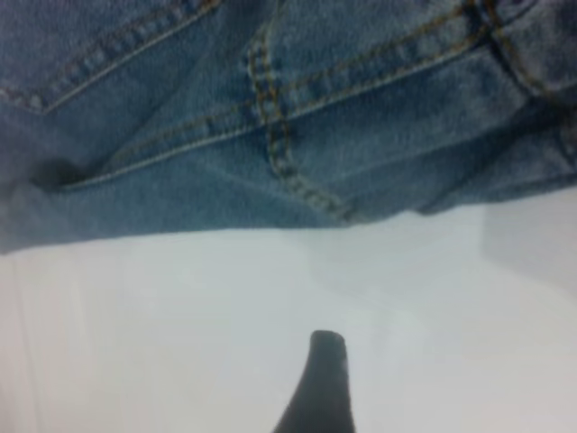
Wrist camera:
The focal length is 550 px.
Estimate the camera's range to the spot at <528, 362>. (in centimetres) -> 20.1
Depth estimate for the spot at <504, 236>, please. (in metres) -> 0.192
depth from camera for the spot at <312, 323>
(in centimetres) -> 26.7
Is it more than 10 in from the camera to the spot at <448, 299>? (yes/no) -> no
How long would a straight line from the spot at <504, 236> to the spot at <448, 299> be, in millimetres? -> 36
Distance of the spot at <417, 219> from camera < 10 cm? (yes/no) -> no
